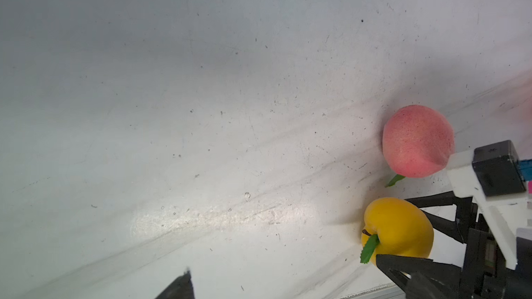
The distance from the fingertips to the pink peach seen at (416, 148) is 7.9in.
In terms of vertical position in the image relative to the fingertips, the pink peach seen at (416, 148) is further up.
